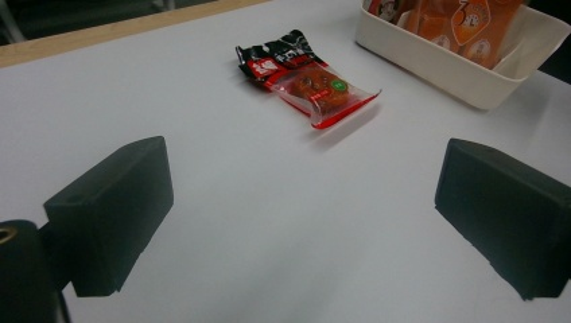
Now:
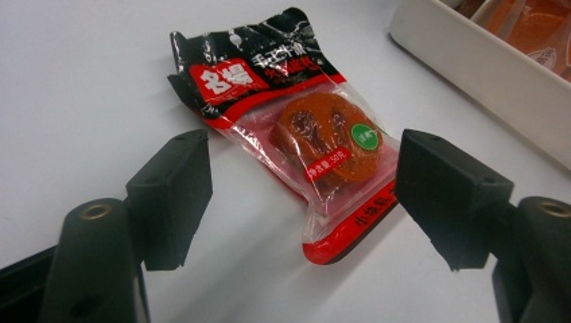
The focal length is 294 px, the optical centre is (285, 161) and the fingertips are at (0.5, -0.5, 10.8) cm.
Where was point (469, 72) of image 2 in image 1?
[402, 55]
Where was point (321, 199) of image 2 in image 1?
[317, 108]
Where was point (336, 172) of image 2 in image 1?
[324, 99]
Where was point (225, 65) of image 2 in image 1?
[262, 61]
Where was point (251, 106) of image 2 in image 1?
[279, 76]
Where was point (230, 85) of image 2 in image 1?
[267, 69]
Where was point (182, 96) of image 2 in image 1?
[246, 73]
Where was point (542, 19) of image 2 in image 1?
[434, 20]
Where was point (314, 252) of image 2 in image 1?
[316, 126]
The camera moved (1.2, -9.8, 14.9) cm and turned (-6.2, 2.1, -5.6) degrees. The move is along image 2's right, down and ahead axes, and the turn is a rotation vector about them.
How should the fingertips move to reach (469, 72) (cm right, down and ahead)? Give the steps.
Same point in image 1: (402, 55)
Lens distortion: small
Without the rotation = (402, 55) rotated by (6.2, -2.1, 5.6) degrees = (406, 31)
Disparity in x = 406 - 469 = -63 px
Pixels from centre = 406 - 285 = 121 px
Depth = (focal length × move right - pixels from centre × move ahead) / disparity = (294 × 1.2 - 121 × 14.9) / (-63) = (352.8 - 1802.9) / (-63) = -1450.1 / (-63) = 23.0 cm
Right of the camera ≈ 14.6 cm
Down from the camera ≈ -7.1 cm
Offset = (right, down, depth) - fingertips = (14.6, -7.1, 23.0) - (0.5, -0.5, 10.8) = (14.1, -6.6, 12.2) cm
Between the fingers? no
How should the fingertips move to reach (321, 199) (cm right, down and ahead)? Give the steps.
Same point in image 1: (317, 108)
Lens distortion: small
Without the rotation = (317, 108) rotated by (6.2, -2.1, 5.6) degrees = (314, 78)
Disparity in y = 78 - 199 = -121 px
Pixels from centre = 78 - 161 = -83 px
Depth = (focal length × move down - pixels from centre × move ahead) / disparity = (294 × (-9.8) - (-83) × 14.9) / (-121) = (-2881.2 - (-1236.7)) / (-121) = -1644.5 / (-121) = 13.6 cm
Right of the camera = (x - centre x) × depth / focal length = (321 - 285) × 13.6 / 294 = 1.7 cm
Down from the camera = (y - centre y) × depth / focal length = (199 - 161) × 13.6 / 294 = 1.8 cm
Offset = (right, down, depth) - fingertips = (1.7, 1.8, 13.6) - (0.5, -0.5, 10.8) = (1.2, 2.3, 2.8) cm
Between the fingers? no
